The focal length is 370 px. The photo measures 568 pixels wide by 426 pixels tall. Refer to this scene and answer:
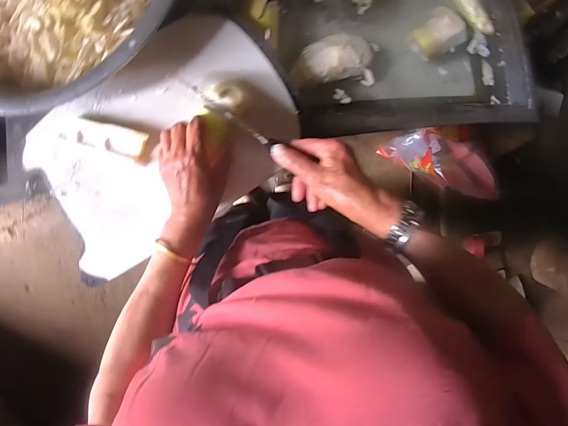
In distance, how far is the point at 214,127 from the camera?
45.2 cm

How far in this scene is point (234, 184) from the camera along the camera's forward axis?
530mm

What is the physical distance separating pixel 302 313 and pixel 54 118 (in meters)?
0.49

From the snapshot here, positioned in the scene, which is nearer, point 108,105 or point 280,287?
point 280,287

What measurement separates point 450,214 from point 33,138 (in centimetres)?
138.3

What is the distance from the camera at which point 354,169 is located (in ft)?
1.28

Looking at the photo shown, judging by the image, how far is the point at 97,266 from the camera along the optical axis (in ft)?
1.59

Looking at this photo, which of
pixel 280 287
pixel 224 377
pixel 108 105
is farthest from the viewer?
pixel 108 105

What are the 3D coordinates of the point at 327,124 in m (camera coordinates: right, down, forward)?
(0.067, -0.135, 0.549)

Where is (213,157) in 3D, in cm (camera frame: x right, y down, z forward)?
(-8.6, -6.9, 44.7)

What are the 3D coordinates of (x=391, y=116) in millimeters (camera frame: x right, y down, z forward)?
(170, -152, 549)

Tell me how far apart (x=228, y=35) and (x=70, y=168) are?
0.30m

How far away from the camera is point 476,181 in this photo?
3.248ft

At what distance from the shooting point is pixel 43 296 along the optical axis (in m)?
1.28

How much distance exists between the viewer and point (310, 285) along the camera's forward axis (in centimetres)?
25.3

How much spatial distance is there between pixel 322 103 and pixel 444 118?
0.20 m

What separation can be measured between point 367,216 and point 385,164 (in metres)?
0.97

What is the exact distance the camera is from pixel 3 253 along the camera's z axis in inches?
48.04

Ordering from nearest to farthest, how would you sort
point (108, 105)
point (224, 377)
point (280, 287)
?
point (224, 377), point (280, 287), point (108, 105)

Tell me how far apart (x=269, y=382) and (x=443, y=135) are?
1018 mm

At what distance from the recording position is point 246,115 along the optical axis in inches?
19.42
